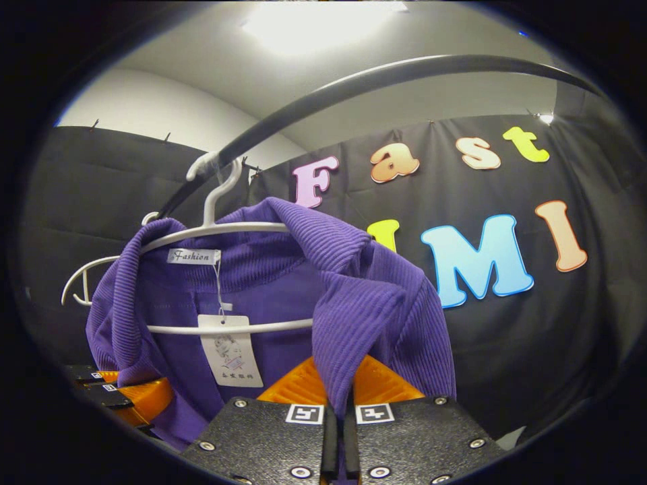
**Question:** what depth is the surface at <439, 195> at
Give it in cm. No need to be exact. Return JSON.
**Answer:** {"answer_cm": 69}

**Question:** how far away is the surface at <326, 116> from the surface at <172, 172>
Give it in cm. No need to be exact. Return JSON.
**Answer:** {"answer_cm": 182}

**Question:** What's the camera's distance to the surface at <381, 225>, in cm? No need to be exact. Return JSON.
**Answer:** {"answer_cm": 77}

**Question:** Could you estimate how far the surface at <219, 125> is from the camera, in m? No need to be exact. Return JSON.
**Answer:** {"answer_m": 1.58}

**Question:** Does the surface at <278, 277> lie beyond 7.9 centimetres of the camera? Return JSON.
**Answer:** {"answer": true}

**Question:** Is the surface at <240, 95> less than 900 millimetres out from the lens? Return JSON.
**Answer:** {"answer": false}

